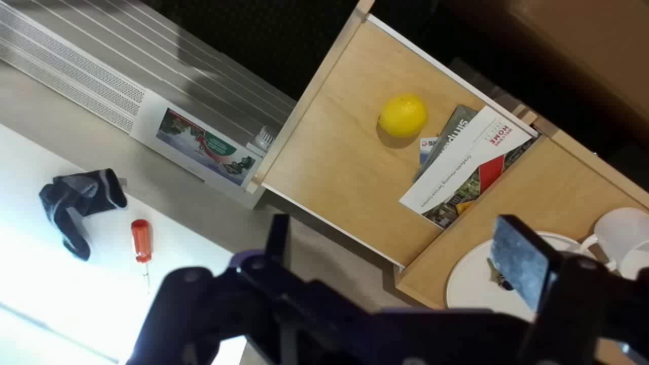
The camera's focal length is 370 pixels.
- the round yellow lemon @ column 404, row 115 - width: 2.7 inches
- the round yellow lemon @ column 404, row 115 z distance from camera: 22.4 inches
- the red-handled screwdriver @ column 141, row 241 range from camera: 25.9 inches
